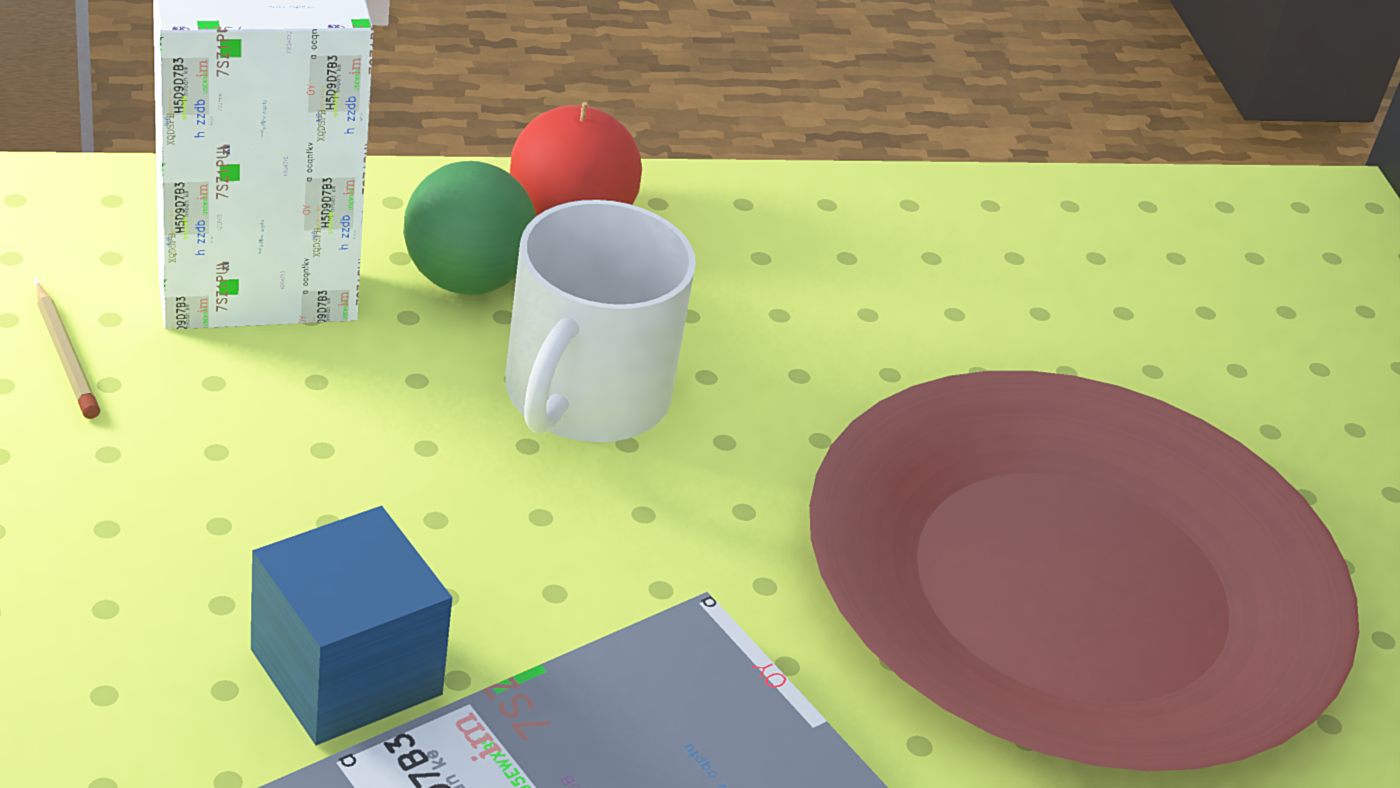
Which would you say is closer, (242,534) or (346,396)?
(242,534)

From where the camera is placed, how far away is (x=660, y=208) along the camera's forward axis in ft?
3.97

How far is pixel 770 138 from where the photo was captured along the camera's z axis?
283.8cm

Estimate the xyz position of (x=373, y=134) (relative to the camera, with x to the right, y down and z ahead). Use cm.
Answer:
(-39.6, -31.5, 272.2)

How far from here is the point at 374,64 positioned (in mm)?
2837

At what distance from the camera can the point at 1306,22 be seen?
2937mm

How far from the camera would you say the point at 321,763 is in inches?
34.38

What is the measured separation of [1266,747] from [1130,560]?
0.13 meters

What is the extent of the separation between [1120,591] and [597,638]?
0.25 m

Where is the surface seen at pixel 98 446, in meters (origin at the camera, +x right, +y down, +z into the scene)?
(-0.272, 0.024, 1.013)

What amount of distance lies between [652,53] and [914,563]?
78.82 inches

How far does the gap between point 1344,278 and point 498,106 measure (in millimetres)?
1694

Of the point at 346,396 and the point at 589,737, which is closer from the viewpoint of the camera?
the point at 589,737

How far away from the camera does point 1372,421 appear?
45.65 inches

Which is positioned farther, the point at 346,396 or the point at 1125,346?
the point at 1125,346

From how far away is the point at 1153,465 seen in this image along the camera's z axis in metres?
1.09

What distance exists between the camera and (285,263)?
1.07 metres
